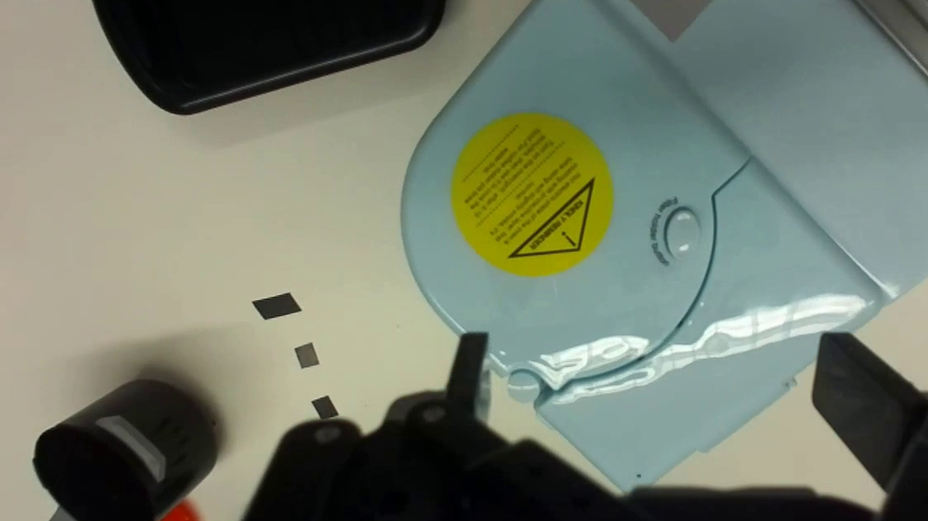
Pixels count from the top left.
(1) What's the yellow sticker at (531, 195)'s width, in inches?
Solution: Approx. 2.5 inches.
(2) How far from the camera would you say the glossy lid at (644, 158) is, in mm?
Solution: Approx. 227 millimetres.
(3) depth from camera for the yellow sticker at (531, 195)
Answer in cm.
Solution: Approx. 23.8 centimetres.
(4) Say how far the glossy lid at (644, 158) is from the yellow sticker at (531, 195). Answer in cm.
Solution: Approx. 4.5 centimetres.
